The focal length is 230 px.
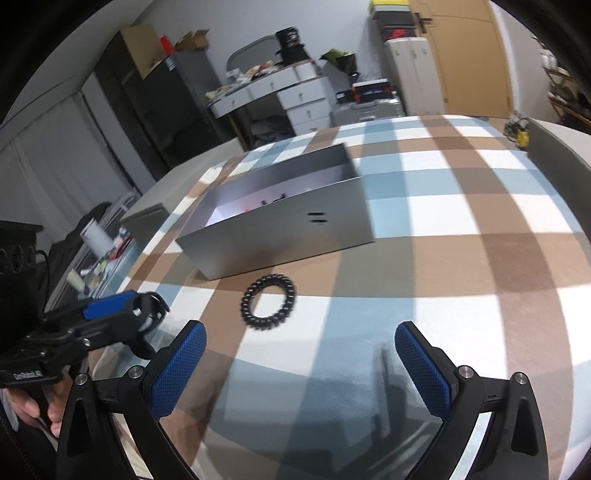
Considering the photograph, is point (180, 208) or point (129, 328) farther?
point (180, 208)

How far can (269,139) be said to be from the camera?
5.999ft

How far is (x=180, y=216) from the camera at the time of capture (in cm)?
45.1

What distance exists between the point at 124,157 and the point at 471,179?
344.5 cm

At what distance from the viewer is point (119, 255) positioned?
76.5cm

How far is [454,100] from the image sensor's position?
1331 mm

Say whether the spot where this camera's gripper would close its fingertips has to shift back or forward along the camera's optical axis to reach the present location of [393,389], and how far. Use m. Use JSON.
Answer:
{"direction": "back", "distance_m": 0.021}

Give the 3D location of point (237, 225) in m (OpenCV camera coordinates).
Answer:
(-0.054, -0.027, 0.186)

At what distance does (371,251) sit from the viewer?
188mm

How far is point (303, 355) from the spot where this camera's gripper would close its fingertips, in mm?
34

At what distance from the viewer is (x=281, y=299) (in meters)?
0.188

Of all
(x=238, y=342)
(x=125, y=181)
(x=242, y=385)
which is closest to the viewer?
(x=242, y=385)

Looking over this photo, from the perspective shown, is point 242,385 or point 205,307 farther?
point 205,307

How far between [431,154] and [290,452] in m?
0.371

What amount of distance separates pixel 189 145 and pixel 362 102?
5.520 feet

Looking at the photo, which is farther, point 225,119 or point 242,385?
point 225,119

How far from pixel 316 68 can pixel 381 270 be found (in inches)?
70.75

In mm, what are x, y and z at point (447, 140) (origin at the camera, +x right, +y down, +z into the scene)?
(242, -194, 285)

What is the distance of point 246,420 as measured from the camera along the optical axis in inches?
4.78

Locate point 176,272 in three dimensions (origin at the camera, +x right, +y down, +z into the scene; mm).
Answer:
(-176, 22, 286)

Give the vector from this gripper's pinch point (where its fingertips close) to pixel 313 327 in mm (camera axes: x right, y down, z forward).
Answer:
(7, 14, 29)

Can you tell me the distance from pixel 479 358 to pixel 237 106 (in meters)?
2.023

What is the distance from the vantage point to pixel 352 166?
190mm

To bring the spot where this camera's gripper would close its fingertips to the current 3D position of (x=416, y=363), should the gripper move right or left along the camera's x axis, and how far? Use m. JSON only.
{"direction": "right", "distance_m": 0.048}

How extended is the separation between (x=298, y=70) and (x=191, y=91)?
0.960m

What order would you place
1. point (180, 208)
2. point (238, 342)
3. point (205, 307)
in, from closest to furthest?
point (238, 342)
point (205, 307)
point (180, 208)

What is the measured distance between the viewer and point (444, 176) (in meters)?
0.223
